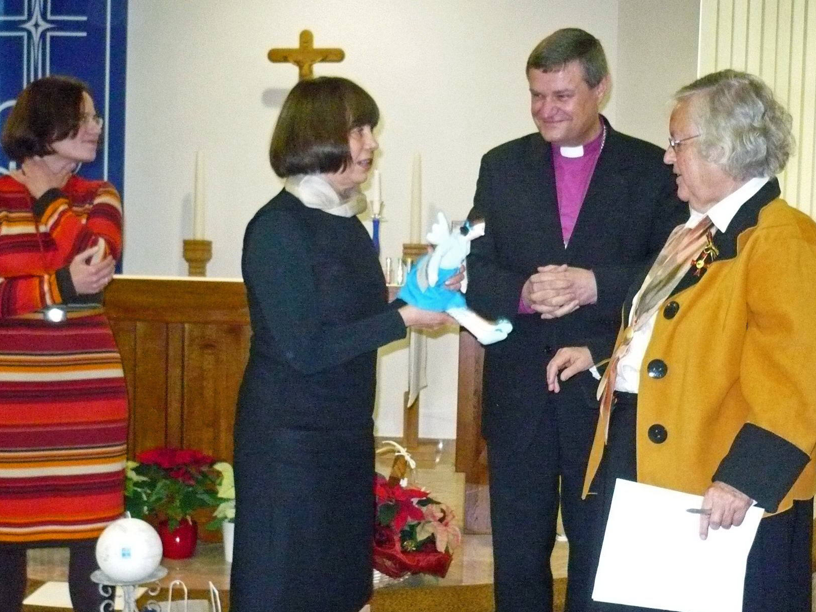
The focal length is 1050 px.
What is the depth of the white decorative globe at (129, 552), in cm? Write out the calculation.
Edges: (125, 512), (125, 583)
Actual size ~ 14.3 cm
Size in pixels = 583 - 512 = 71 px
Distance = focal length * actual size / size in pixels = 1050 * 14.3 / 71 = 211.5 cm
